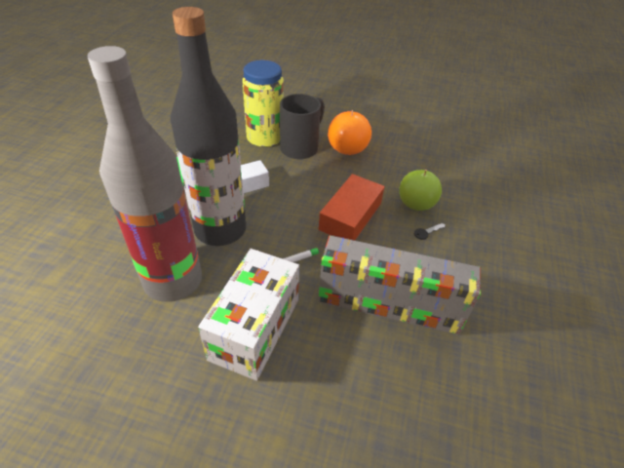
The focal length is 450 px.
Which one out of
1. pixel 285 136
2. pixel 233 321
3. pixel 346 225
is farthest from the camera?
pixel 285 136

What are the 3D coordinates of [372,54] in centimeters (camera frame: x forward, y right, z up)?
(108.4, 14.7, 43.5)

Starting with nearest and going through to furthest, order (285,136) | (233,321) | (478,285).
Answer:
(233,321) < (478,285) < (285,136)

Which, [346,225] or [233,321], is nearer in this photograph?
[233,321]

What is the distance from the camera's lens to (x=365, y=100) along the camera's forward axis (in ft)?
3.046

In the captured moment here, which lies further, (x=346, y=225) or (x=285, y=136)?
(x=285, y=136)

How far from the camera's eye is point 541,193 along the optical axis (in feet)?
2.440

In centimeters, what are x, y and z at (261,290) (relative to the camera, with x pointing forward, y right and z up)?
(49.4, -5.5, -6.2)

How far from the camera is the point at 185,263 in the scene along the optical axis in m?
0.534

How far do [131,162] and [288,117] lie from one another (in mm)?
356

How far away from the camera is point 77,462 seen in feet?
1.417

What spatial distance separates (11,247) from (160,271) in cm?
25.7

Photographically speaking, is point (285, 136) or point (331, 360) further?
point (285, 136)

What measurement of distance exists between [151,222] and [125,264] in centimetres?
17.0

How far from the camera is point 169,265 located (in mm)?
518

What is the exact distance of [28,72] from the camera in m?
0.951

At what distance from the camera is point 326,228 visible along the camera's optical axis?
25.67 inches

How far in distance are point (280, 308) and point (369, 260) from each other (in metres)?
0.114

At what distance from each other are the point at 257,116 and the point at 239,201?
213 mm

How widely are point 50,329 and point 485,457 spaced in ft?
1.653

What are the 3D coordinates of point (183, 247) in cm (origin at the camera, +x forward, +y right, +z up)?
(51.6, -14.8, -1.5)

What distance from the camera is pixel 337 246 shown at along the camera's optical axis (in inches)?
20.75

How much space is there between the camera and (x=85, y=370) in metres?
0.496
